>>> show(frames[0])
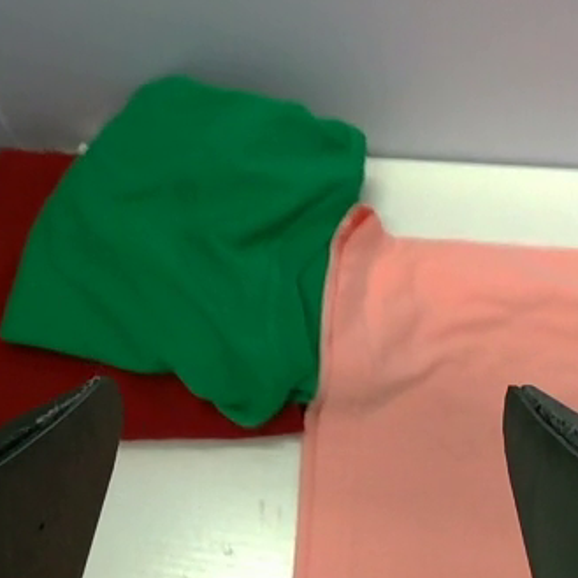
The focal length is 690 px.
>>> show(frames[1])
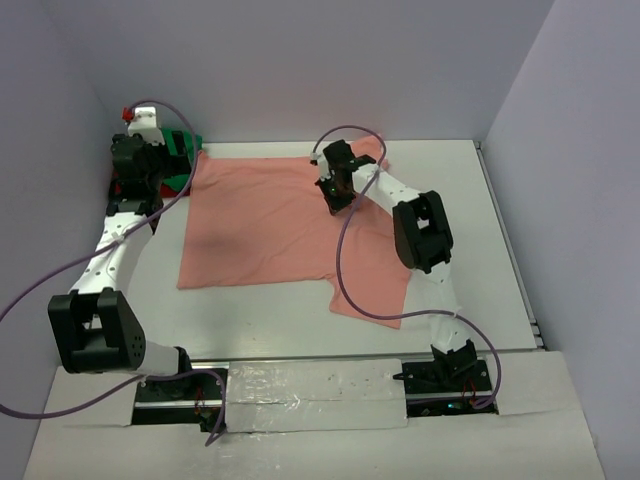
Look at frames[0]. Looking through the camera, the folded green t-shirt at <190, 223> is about 0.40 metres away.
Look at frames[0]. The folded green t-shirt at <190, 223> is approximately 0.18 metres in width.
